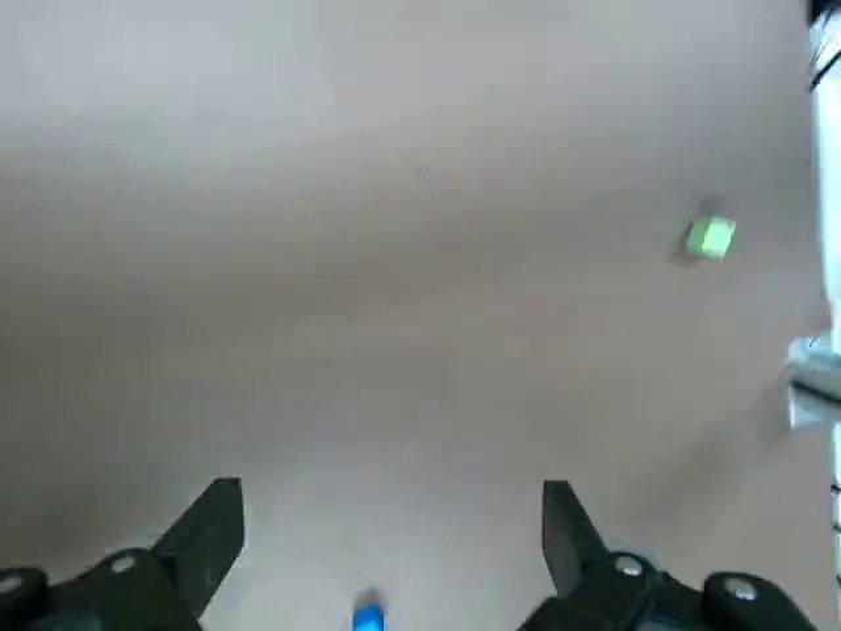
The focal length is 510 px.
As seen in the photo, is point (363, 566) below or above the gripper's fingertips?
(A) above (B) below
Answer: B
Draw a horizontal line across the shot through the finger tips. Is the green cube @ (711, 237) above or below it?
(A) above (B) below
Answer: A
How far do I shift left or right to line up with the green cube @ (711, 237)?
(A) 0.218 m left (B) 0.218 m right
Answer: B
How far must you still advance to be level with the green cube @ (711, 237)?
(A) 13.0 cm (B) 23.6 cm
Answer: B
